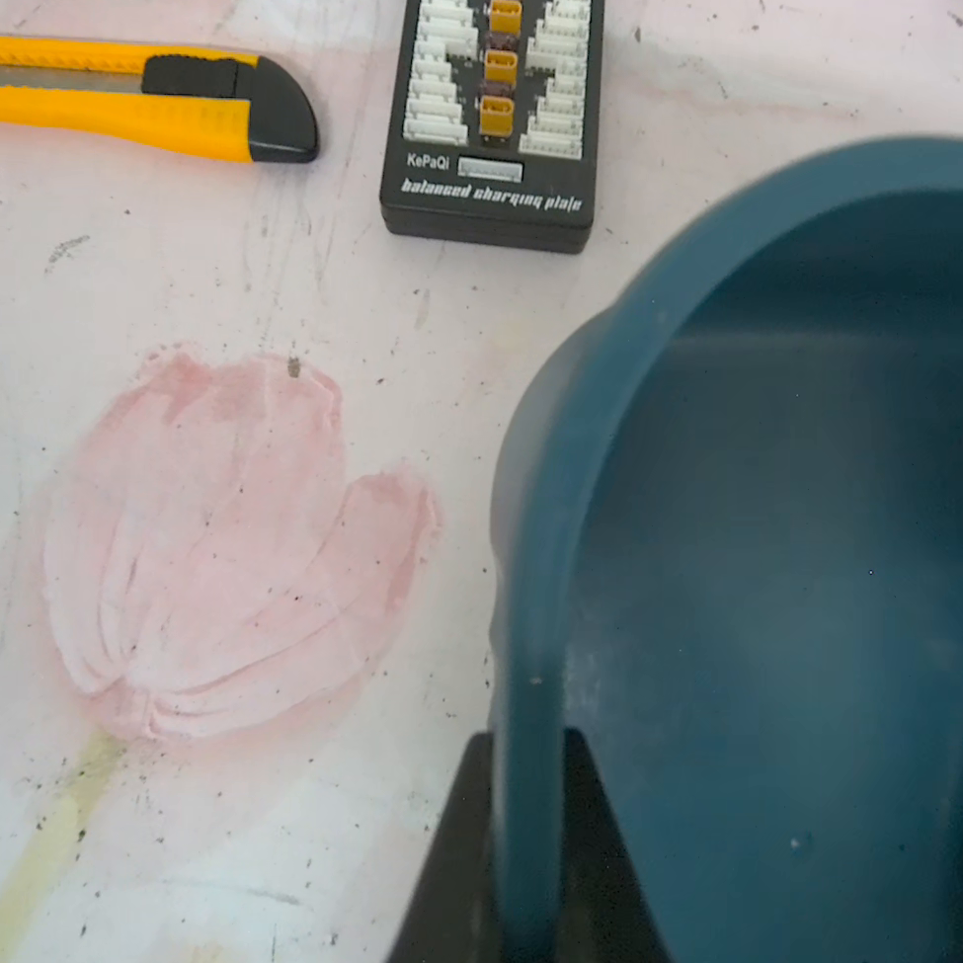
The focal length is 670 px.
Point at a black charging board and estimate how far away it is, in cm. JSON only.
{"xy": [468, 185], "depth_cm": 20.7}
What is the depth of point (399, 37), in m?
0.24
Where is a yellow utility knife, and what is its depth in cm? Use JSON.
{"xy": [204, 103], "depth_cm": 21.2}
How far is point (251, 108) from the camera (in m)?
0.21
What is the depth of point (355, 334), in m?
0.21
